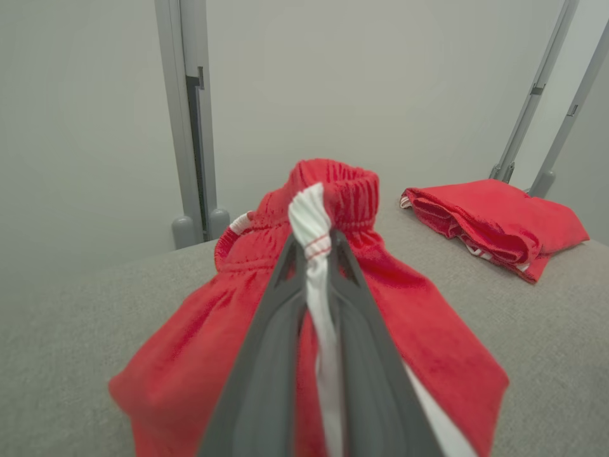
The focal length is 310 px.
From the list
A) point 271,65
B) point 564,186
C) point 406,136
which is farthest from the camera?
point 564,186

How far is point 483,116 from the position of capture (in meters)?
0.899

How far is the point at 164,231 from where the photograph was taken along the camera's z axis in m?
0.600

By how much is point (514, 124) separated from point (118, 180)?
1169 mm

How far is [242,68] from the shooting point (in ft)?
1.692

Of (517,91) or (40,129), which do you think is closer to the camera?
(40,129)

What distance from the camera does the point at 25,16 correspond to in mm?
363

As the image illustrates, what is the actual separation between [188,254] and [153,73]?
311 mm

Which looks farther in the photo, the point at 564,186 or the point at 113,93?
the point at 564,186

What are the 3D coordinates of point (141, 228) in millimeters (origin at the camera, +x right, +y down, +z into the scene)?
(-291, -1, 574)

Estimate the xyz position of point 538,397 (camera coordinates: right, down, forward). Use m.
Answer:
(0.164, 0.119, 0.205)

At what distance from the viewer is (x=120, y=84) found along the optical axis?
44.9 centimetres

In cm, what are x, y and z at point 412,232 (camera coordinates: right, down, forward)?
(13.3, 0.5, 37.2)

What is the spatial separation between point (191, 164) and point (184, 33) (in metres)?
0.206

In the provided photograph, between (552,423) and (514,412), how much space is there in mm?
26

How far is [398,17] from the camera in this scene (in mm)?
598

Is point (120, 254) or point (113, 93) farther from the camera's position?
point (120, 254)

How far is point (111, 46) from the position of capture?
0.420m

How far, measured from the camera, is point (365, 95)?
0.660 meters

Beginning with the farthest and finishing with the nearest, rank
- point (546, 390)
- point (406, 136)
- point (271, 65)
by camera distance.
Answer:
point (406, 136) → point (271, 65) → point (546, 390)

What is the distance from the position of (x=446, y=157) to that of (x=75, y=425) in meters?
0.984

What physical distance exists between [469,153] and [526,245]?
782mm

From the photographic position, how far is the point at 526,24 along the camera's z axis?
0.780 metres
